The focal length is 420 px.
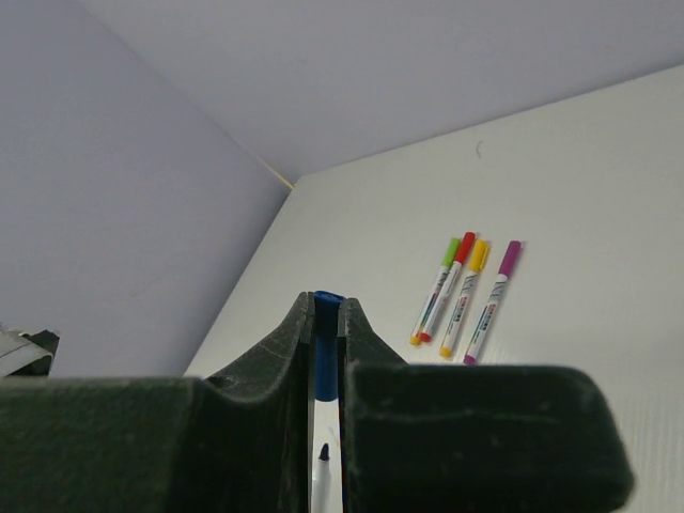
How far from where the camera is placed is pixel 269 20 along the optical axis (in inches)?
24.21

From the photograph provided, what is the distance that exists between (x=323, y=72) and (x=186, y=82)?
33.2cm

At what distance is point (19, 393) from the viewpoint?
33 millimetres

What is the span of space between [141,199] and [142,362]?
0.309 meters

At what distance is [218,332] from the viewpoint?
78.5 centimetres

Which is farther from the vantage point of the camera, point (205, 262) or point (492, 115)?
point (205, 262)

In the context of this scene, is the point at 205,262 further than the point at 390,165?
Yes

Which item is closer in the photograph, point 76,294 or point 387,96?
point 387,96

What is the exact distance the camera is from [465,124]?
2.092 ft

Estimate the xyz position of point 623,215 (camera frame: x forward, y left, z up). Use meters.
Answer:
(0.389, -0.256, 0.036)

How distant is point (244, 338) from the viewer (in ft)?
2.333

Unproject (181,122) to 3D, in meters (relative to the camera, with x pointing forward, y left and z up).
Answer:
(0.851, 0.344, 0.267)

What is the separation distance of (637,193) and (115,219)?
0.792 m

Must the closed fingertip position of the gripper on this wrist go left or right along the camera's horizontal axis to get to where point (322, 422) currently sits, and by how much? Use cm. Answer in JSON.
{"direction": "left", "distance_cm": 2.9}

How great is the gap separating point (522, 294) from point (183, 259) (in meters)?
0.664

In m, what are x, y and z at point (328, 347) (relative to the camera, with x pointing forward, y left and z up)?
(0.147, 0.008, -0.033)

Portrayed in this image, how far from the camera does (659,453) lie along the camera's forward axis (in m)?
0.272

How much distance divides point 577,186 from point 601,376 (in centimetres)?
21.0

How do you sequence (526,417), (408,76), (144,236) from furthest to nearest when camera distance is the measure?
(144,236)
(408,76)
(526,417)

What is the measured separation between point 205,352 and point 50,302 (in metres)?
0.265

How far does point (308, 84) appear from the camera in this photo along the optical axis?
0.700 metres

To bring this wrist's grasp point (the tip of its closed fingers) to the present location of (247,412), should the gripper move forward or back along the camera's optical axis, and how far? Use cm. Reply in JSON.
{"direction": "back", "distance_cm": 10.0}

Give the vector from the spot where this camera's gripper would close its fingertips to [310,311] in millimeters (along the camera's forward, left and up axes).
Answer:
(-23, 9, -1)

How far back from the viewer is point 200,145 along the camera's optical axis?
87.8cm

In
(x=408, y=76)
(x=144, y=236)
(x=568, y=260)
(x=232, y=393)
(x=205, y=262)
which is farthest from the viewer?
(x=205, y=262)

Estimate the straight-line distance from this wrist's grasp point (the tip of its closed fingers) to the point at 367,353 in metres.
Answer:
0.059

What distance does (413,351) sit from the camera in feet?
1.509
